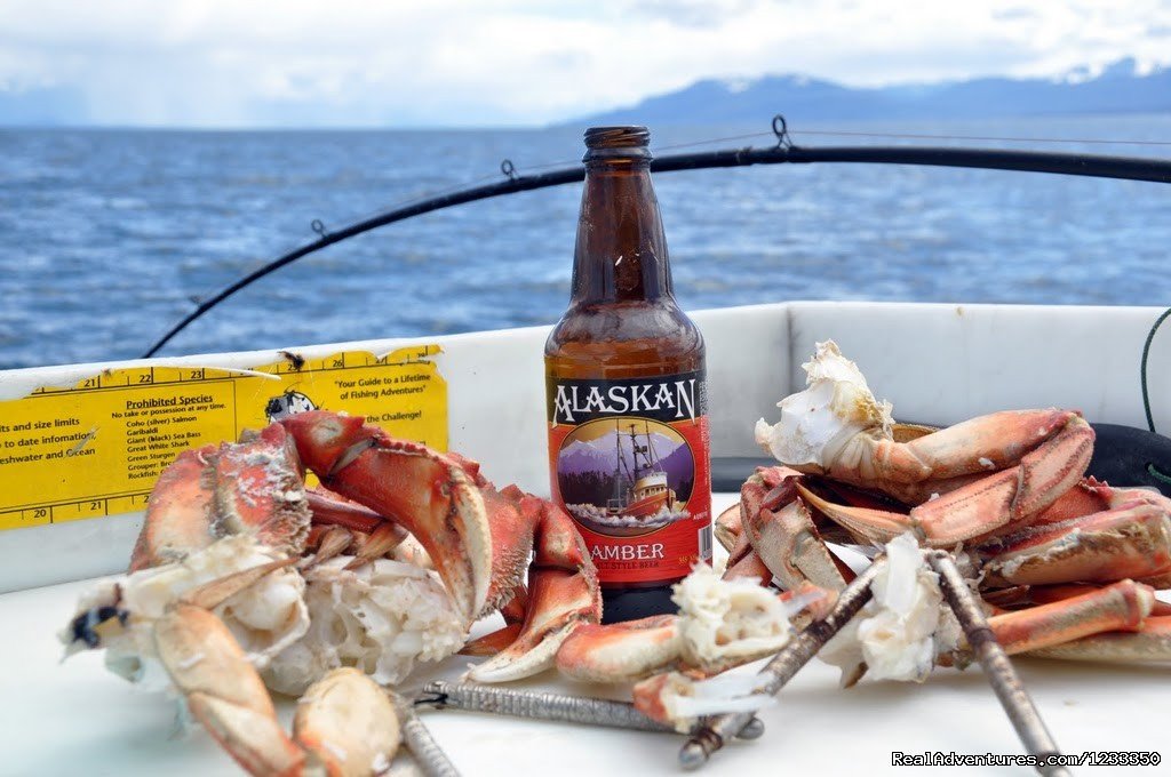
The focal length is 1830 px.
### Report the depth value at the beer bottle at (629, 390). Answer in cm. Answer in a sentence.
Looking through the camera, the beer bottle at (629, 390) is about 75.3cm away.

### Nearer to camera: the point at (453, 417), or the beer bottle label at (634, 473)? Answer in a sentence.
Of the point at (453, 417) and the beer bottle label at (634, 473), the one in front from the camera's view is the beer bottle label at (634, 473).

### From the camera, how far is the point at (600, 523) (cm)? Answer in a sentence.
The estimated depth of the point at (600, 523) from the camera is 76.2cm.

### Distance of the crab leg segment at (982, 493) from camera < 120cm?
yes

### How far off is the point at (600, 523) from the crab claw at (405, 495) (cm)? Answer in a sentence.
Taking depth into account, the crab claw at (405, 495) and the point at (600, 523) are 9.7cm apart.

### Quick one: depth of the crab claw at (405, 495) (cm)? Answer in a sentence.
The crab claw at (405, 495) has a depth from the camera of 70.3cm.

